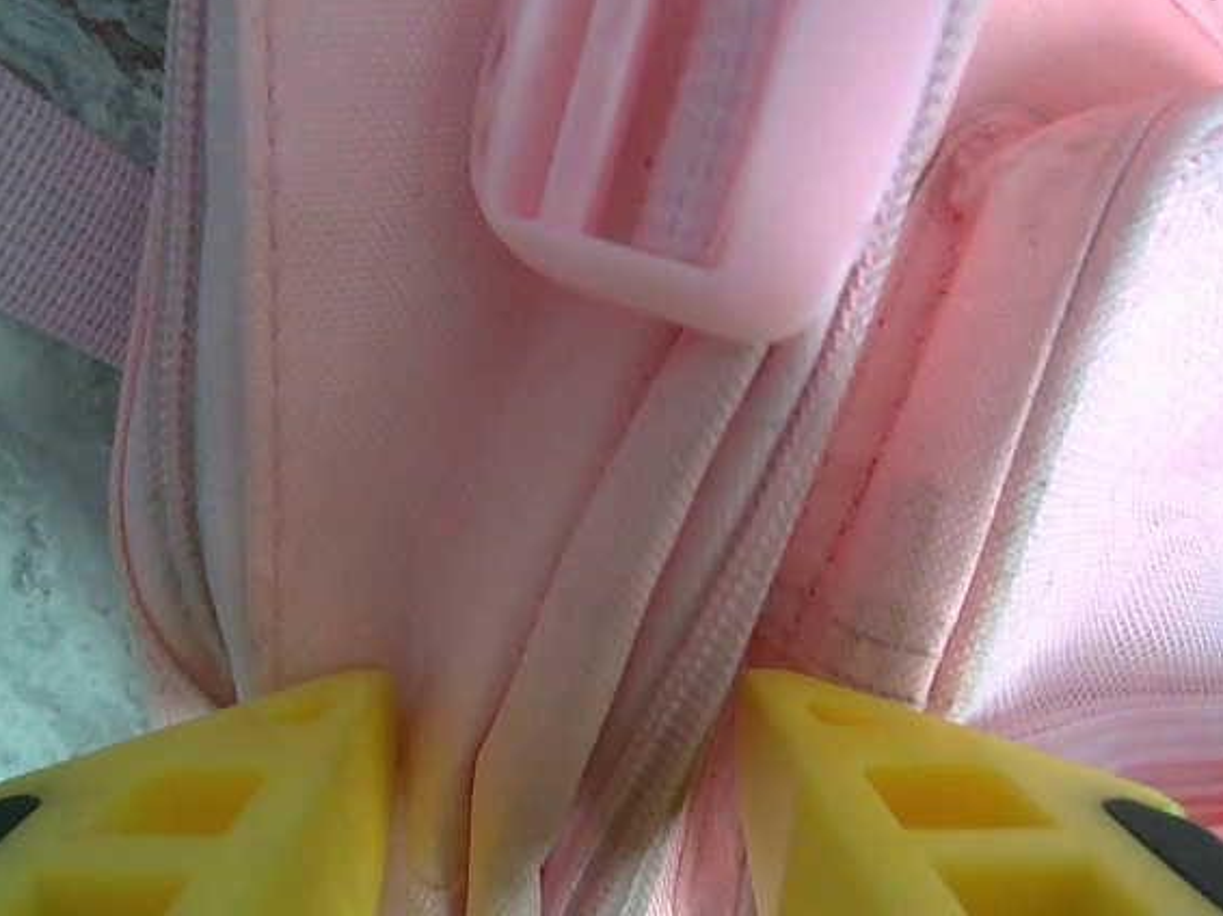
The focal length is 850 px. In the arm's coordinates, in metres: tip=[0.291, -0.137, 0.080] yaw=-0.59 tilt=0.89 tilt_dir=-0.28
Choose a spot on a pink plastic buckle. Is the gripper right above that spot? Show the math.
Pink plastic buckle: at (718, 96)
Going straight down, the gripper lands at: (567, 717)
Gap right in the image ≈ -0.002 m
Gap up in the image ≈ 0.062 m
Image right, in the arm's axes = (cos(yaw), sin(yaw)) = (cos(-0.59), sin(-0.59)) = (0.831, -0.556)
Image up, in the arm's axes = (-sin(yaw), cos(yaw)) = (0.556, 0.831)
Move = gap right × image right + gap up × image up = -0.002 × (0.831, -0.556) + 0.062 × (0.556, 0.831) = (0.033, 0.053) m
New position = tip + move = (0.291, -0.137) + (0.033, 0.053) = (0.324, -0.084) m
Length of the move = √(0.033² + 0.053²) = 0.062 m
Lined up (within 0.02 m)? 0.062 ≥ 0.02, so no
